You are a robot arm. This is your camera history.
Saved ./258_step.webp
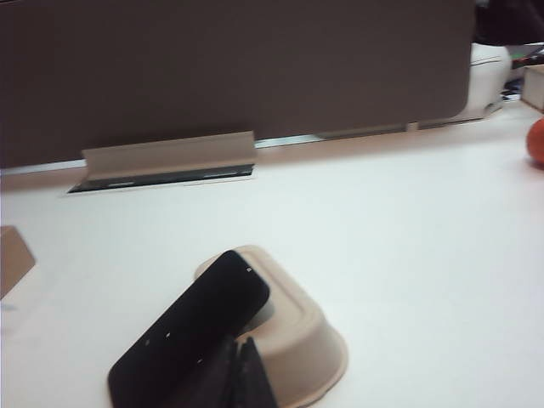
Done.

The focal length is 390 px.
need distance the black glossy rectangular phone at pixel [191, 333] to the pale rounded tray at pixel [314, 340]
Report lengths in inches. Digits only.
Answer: 4.0
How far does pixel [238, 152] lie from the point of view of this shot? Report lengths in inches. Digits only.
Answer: 31.2
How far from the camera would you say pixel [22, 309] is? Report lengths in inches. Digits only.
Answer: 18.6
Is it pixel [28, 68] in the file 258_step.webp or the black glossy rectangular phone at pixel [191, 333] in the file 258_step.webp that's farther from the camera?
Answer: pixel [28, 68] in the file 258_step.webp
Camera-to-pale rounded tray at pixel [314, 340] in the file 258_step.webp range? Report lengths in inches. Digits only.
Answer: 12.3
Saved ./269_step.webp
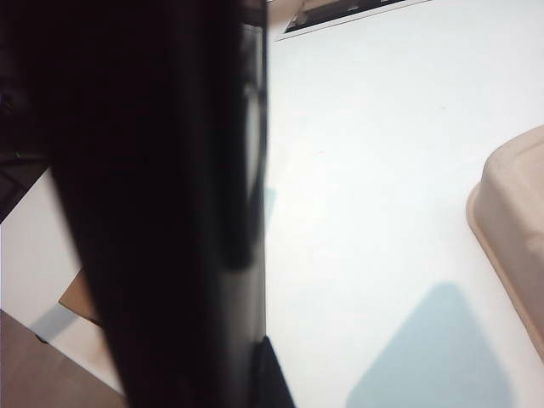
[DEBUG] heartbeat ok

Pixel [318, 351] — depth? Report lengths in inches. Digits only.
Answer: 11.4
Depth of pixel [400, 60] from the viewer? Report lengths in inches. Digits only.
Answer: 17.7
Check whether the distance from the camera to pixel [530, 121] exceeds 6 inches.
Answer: yes
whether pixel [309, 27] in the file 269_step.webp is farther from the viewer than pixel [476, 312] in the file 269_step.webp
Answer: yes
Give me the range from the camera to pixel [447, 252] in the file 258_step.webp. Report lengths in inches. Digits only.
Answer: 17.6
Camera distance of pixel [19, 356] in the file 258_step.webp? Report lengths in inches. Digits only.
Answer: 15.9
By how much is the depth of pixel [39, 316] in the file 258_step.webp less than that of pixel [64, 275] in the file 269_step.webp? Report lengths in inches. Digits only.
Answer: 3.9
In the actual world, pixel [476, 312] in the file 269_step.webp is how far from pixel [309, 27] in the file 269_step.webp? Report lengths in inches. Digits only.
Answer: 20.5
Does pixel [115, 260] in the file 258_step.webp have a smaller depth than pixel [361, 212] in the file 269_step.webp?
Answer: no
